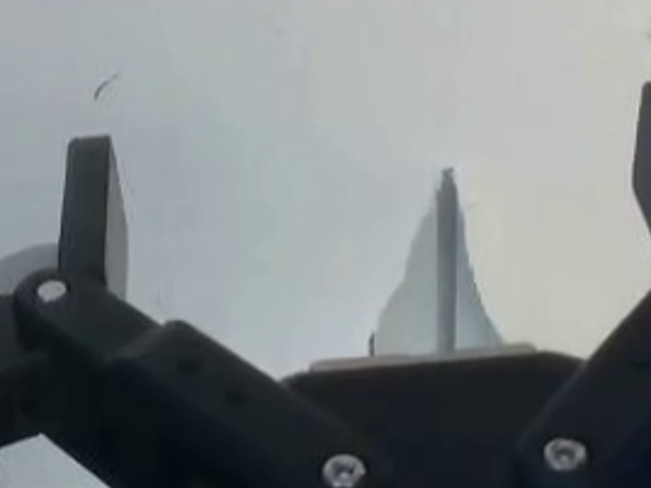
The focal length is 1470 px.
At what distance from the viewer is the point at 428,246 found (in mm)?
688

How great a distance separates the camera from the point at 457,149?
65.8cm

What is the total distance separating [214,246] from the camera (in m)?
0.693

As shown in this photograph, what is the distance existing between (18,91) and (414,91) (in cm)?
17.0

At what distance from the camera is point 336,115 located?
64.6 cm

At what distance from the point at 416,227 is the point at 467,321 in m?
0.054

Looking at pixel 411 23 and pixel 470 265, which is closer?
pixel 411 23

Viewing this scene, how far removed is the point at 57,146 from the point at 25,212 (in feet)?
0.138

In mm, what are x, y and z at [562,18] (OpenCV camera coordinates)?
(95, -90, 617)

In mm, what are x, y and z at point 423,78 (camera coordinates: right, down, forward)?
(41, -69, 634)

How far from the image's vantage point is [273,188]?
0.671m

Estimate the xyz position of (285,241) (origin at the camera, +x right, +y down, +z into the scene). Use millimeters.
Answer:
(-19, -1, 691)

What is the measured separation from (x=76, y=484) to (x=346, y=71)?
0.304 metres

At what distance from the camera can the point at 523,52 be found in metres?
0.626

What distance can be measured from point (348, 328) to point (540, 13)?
0.623 ft

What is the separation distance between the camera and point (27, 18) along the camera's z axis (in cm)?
61.2

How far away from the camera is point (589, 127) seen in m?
0.651

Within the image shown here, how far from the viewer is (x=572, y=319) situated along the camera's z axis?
720 mm

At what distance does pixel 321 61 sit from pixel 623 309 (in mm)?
199
